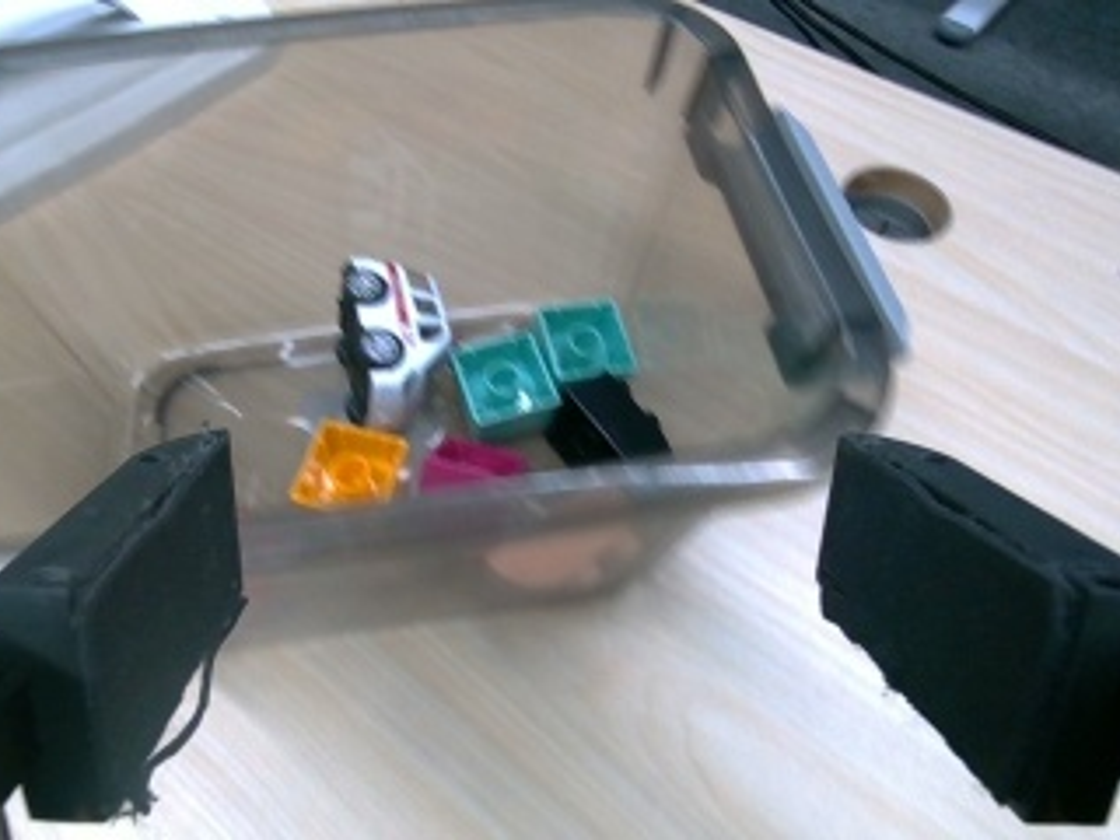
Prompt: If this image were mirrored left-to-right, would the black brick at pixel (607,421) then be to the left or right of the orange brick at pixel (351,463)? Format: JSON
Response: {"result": "left"}

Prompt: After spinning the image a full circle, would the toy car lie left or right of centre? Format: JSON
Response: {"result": "left"}

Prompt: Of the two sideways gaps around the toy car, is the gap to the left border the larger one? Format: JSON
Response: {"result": "no"}

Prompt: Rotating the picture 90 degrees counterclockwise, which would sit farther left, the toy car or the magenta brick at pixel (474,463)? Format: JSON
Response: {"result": "the toy car"}

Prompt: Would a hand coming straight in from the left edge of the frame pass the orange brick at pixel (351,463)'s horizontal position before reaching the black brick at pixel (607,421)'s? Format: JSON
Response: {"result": "yes"}

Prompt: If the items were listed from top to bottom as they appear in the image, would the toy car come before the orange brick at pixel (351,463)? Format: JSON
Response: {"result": "yes"}

